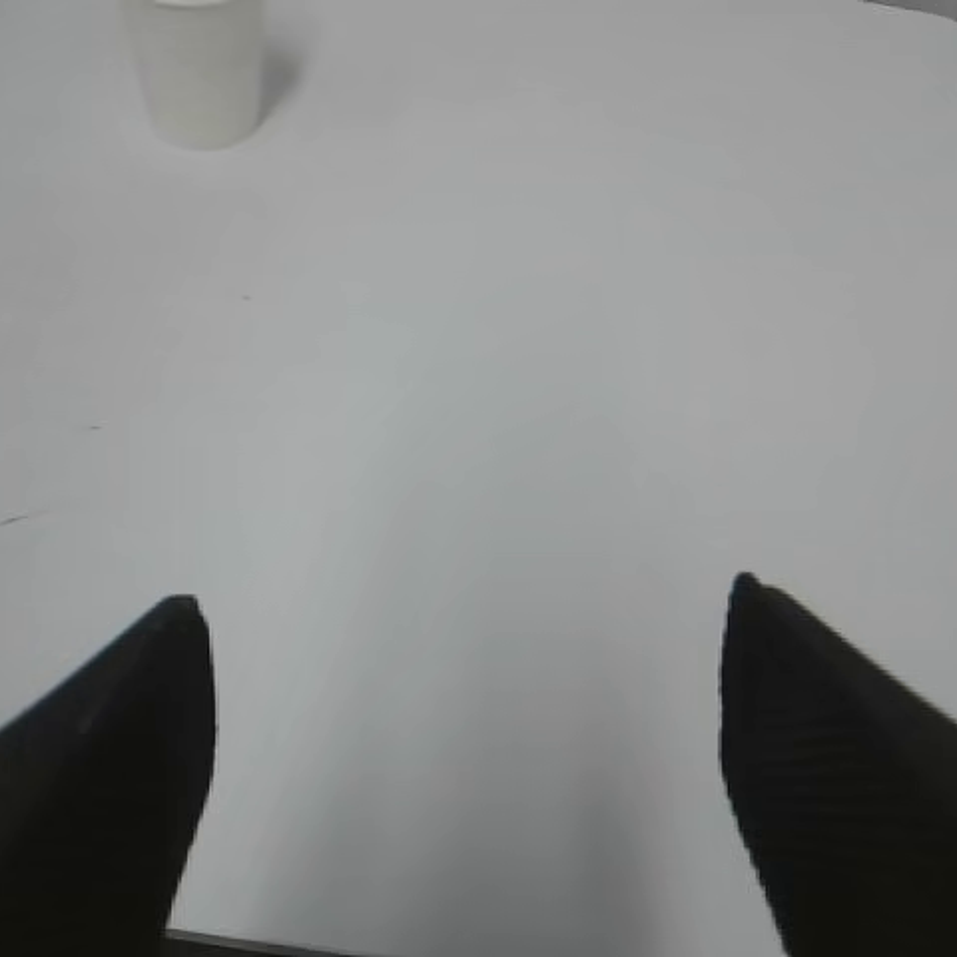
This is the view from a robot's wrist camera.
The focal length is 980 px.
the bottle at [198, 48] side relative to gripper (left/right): left
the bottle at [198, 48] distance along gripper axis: 14.4 in
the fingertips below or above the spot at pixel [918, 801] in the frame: above
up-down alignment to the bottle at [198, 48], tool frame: 2.0 in up
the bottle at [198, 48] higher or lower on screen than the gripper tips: higher
